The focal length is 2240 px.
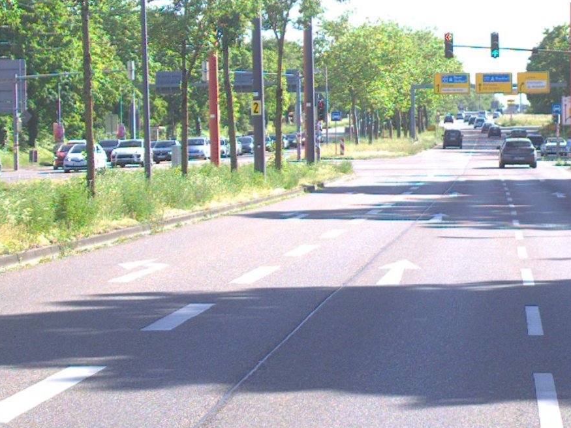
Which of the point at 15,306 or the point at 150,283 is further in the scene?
the point at 150,283

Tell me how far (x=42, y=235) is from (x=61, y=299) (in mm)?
8024

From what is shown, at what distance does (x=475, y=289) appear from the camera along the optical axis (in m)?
21.9

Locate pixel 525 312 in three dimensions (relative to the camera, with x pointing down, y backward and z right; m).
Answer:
(0.84, -19.25, 2.07)

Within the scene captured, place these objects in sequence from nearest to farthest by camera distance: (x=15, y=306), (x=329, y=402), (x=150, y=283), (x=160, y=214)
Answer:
(x=329, y=402) < (x=15, y=306) < (x=150, y=283) < (x=160, y=214)

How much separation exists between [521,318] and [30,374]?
5746 mm

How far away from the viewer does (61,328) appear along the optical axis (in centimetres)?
1749

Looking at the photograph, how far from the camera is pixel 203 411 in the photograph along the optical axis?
1235cm

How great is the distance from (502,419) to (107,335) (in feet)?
18.1

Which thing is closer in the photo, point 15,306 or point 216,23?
point 15,306

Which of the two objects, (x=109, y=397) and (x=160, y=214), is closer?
(x=109, y=397)

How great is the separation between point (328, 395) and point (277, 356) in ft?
7.68

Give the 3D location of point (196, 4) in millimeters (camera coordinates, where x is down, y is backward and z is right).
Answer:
(-4508, -48337, -1915)

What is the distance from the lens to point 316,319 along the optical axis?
18528 millimetres

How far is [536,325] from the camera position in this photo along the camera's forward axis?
18.0 meters

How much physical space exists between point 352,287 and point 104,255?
19.8ft

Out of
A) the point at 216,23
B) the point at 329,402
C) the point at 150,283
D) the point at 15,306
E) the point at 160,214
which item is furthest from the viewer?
the point at 216,23

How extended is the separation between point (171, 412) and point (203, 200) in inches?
1192

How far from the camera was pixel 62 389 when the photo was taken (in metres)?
13.3

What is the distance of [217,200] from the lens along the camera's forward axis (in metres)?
44.2

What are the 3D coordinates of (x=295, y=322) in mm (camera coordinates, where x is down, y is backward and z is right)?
(883, -18266, 86)

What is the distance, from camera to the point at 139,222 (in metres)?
34.8

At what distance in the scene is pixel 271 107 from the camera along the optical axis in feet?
208
